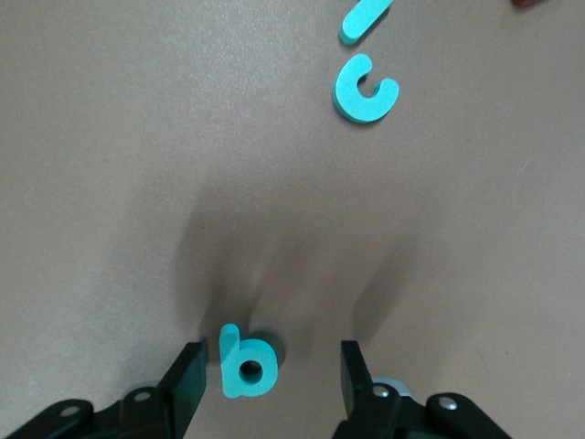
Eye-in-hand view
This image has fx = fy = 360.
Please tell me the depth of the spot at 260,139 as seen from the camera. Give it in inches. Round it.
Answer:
Roughly 6in.
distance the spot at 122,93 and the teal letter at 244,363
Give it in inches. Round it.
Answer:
Roughly 5in.
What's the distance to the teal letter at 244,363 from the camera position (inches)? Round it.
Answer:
Roughly 6in.
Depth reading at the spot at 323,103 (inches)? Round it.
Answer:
Roughly 6in.
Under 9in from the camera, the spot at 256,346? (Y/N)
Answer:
Y.
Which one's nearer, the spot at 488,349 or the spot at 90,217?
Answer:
The spot at 90,217.
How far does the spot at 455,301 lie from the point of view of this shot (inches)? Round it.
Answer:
Roughly 7in.
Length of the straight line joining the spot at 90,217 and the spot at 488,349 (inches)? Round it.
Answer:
Roughly 8in.
